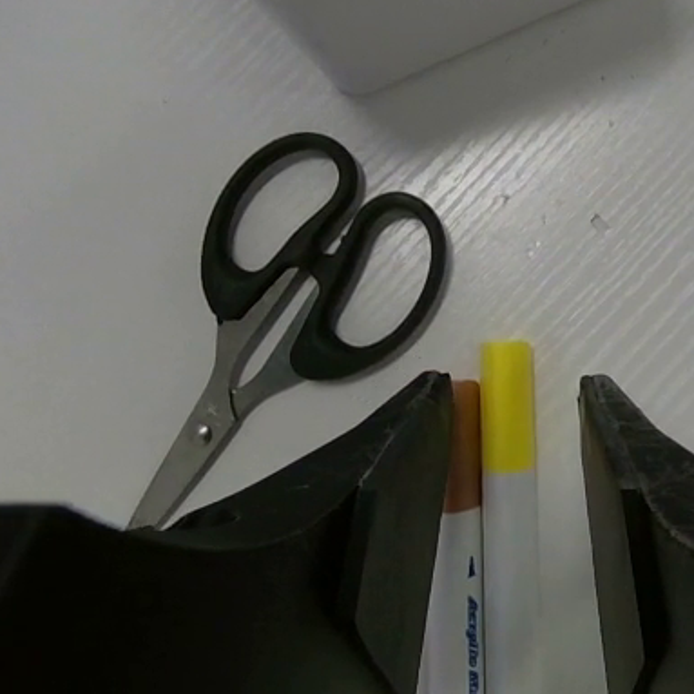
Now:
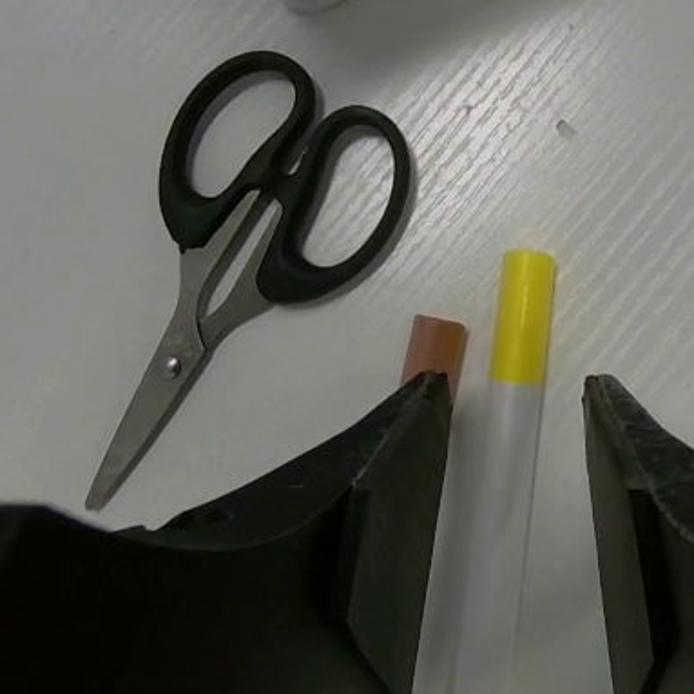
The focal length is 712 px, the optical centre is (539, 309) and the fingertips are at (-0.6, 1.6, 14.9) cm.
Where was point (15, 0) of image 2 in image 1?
[77, 67]
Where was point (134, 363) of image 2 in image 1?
[169, 427]
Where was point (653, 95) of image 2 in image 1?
[687, 194]
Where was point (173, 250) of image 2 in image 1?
[210, 321]
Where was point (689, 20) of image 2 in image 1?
out of view
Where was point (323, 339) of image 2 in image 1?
[351, 415]
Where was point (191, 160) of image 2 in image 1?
[233, 233]
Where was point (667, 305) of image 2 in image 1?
[690, 402]
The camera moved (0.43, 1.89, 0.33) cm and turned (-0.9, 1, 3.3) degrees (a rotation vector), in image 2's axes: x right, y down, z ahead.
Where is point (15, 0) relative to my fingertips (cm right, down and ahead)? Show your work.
Same point in image 1: (77, 67)
Lens distortion: small
Without the rotation = (77, 67) rotated by (0.9, -1, -3.3) degrees = (43, 79)
Disparity in y = 79 − 0 = 79 px
Pixels from centre = 79 − 309 = -230 px
Depth = (focal length × move down − pixels from centre × move ahead) / disparity = (712 × 1.89 − (-230) × 0.33) / 79 = (1345.68 − (-75.9)) / 79 = 1421.58 / 79 = 18.0 cm
Right of the camera ≈ -13.4 cm
Down from the camera ≈ -8.0 cm
Offset = (right, down, depth) − fingertips = (-13.4, -8.0, 18.0) − (-0.6, 1.6, 14.9) = (-12.8, -9.6, 3.1) cm
Between the fingers? no
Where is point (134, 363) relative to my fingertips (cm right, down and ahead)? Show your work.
Same point in image 1: (169, 427)
Lens distortion: small
Without the rotation = (169, 427) rotated by (0.9, -1, -3.3) degrees = (161, 438)
Disparity in y = 438 − 363 = 75 px
Pixels from centre = 438 − 309 = 129 px
Depth = (focal length × move down − pixels from centre × move ahead) / disparity = (712 × 1.89 − 129 × 0.33) / 75 = (1345.68 − 42.57) / 75 = 1303.11 / 75 = 17.4 cm
Right of the camera = (x − centre x) × depth / focal length = (134 − 539) × 17.4 / 712 = -9.9 cm
Down from the camera = (y − centre y) × depth / focal length = (363 − 309) × 17.4 / 712 = 1.3 cm
Offset = (right, down, depth) − fingertips = (-9.9, 1.3, 17.4) − (-0.6, 1.6, 14.9) = (-9.3, -0.3, 2.5) cm
Between the fingers? no
